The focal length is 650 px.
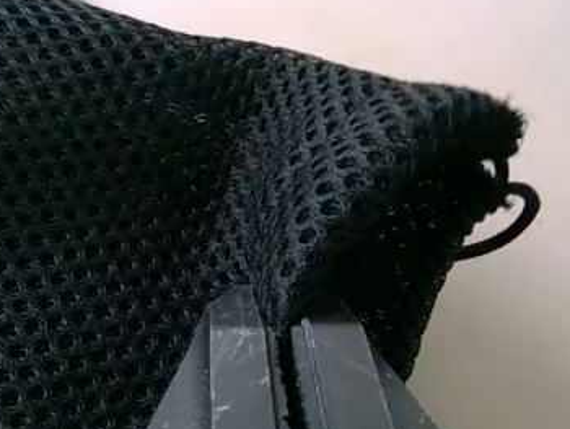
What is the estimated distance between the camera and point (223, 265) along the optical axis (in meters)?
0.100

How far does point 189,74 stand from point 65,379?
57 millimetres

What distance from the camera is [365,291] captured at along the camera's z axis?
0.295 ft

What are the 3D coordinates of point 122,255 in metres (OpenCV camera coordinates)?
(-0.026, 0.006, 0.100)

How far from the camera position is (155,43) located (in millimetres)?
116

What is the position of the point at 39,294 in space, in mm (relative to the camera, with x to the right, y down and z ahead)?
(-37, 12, 93)

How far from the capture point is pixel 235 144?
0.108m

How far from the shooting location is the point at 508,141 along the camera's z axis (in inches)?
3.79

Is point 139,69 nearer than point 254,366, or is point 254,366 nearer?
point 254,366

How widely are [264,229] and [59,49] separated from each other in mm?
54

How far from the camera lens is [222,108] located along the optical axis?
11.2 cm

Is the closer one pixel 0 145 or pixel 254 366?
pixel 254 366

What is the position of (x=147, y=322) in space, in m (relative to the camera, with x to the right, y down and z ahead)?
(-0.021, 0.017, 0.097)

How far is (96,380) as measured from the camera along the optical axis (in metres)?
0.090

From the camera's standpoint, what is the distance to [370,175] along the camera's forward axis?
3.22 inches

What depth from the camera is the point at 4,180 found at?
3.99 inches

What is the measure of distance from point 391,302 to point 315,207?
0.070 ft

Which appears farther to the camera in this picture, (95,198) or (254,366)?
(95,198)

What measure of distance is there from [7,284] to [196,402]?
0.152 ft

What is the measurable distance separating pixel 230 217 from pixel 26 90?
0.043 metres

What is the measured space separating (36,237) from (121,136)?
0.023m
